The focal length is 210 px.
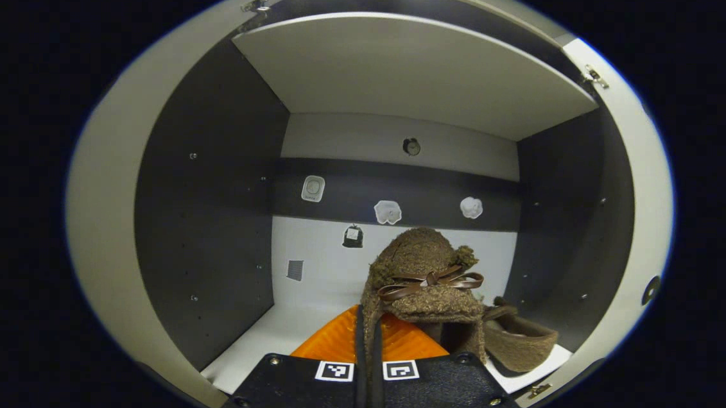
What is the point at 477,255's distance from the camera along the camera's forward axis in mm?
323

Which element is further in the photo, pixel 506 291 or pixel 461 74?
pixel 506 291

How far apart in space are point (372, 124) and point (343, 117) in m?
0.056

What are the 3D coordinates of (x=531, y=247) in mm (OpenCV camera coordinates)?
(310, 84, 273)

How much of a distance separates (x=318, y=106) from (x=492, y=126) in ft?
1.056

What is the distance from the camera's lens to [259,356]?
17.1 centimetres

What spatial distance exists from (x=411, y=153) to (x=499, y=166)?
7.14 inches

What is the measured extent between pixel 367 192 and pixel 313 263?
165 millimetres

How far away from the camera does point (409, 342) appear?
0.080m

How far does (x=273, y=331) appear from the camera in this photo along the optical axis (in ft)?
0.803

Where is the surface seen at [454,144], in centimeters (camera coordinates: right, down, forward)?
(16.5, -12.5, 33.3)

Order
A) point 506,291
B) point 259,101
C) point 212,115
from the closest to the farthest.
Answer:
point 212,115
point 259,101
point 506,291

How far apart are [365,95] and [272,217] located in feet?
0.912

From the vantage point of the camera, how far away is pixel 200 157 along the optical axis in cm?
14.7

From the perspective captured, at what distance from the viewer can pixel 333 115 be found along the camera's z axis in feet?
1.117

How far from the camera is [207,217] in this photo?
0.555 ft

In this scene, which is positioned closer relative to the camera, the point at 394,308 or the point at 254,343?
the point at 394,308

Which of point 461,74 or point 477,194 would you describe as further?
point 477,194

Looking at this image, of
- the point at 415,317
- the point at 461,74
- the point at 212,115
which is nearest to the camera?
the point at 415,317

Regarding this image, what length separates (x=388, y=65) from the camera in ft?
0.659

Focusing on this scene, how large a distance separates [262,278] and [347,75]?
1.253ft

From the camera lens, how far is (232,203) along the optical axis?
216 millimetres

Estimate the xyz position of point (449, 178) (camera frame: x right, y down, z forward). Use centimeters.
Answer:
(14.8, -5.1, 33.0)
